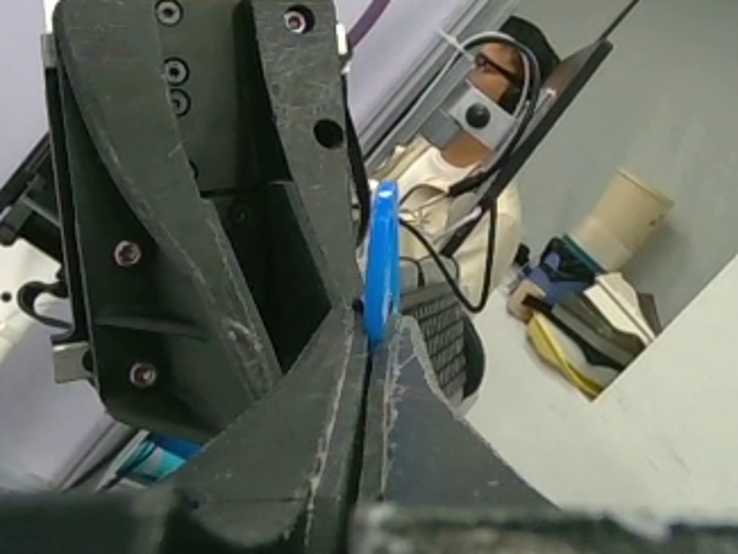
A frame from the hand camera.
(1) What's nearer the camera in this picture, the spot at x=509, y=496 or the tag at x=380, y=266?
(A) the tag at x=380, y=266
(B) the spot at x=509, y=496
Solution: B
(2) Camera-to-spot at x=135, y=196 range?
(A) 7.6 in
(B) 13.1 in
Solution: A
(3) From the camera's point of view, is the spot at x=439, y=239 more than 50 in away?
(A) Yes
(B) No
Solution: B
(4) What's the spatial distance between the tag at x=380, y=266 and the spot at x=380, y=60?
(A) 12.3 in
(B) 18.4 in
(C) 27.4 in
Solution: C
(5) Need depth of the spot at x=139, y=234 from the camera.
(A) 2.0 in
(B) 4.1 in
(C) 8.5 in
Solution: C
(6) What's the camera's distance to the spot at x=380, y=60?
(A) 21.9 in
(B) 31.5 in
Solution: B
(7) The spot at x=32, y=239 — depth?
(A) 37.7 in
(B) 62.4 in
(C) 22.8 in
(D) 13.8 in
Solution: C
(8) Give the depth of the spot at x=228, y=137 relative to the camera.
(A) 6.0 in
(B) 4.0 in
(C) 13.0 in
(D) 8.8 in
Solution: D
